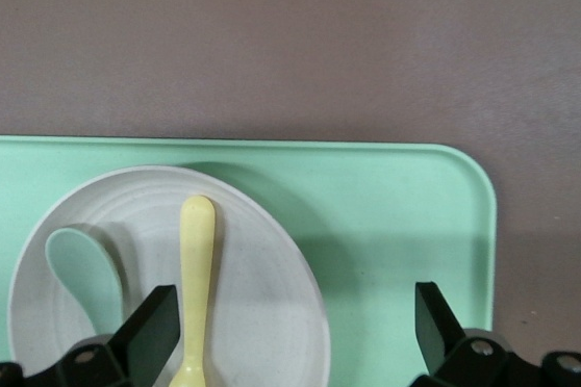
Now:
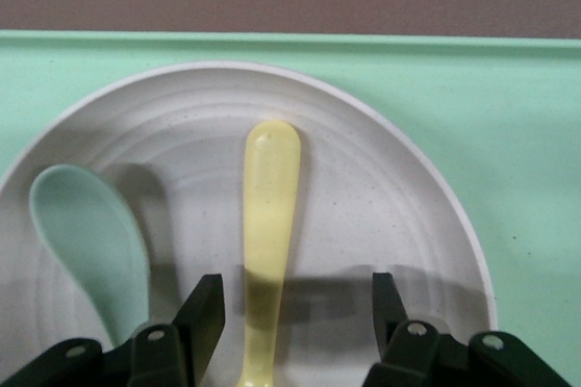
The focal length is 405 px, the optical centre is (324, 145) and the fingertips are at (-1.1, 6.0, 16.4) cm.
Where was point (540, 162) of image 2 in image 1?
[376, 218]
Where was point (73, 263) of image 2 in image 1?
[72, 290]
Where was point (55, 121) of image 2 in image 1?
[60, 200]
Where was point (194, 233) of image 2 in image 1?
[151, 267]
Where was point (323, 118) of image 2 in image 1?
[228, 194]
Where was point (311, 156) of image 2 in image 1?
[224, 218]
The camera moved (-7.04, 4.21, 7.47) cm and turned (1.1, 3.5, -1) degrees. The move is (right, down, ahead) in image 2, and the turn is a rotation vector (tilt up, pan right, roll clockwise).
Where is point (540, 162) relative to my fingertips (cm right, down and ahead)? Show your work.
Same point in image 1: (376, 218)
Lens distortion: small
Without the rotation = (376, 218) rotated by (-1.1, -3.5, 1) degrees = (350, 226)
Parallax in x = 350 - 540 = -190 px
Pixels from centre = 350 - 324 = 26 px
Depth = (focal length × move right - pixels from centre × move ahead) / parallax = (405 × (-7.04) - 26 × 7.47) / (-190) = (-2851.2 - 194.22) / (-190) = -3045.42 / (-190) = 16.0 cm
Right of the camera = (x - centre x) × depth / focal length = (540 - 324) × 16.0 / 405 = 8.5 cm
Down from the camera = (y - centre y) × depth / focal length = (162 - 145) × 16.0 / 405 = 0.7 cm
Offset = (right, down, depth) - fingertips = (8.5, 0.7, 16.0) - (-1.1, 6.0, 16.4) = (9.6, -5.3, -0.4) cm
Between the fingers? no
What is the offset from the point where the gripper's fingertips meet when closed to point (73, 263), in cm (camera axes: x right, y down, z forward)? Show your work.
Same point in image 1: (72, 290)
Lens distortion: too large to triangulate
Estimated depth ≈ 15.1 cm
Right of the camera ≈ -9.5 cm
Down from the camera ≈ 4.5 cm
Offset = (right, down, depth) - fingertips = (-9.5, 4.5, 15.1) - (-1.1, 6.0, 16.4) = (-8.4, -1.5, -1.3) cm
Between the fingers? no
